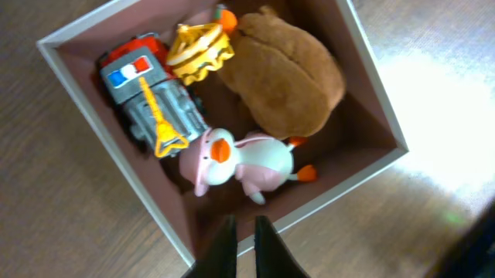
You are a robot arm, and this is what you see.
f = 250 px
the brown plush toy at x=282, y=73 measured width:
92 millimeters
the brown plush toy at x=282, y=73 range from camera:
175 millimeters
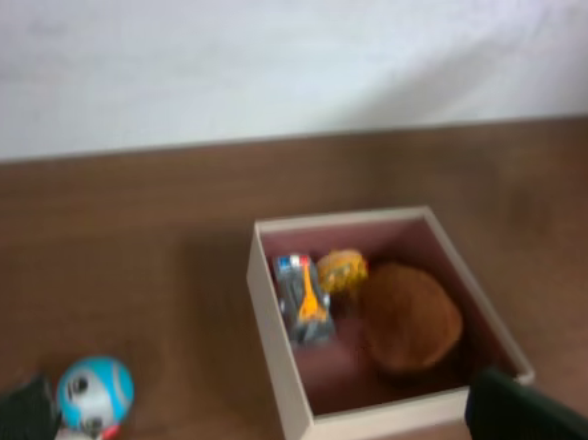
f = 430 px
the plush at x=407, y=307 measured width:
89 millimeters
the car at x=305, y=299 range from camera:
388 millimeters
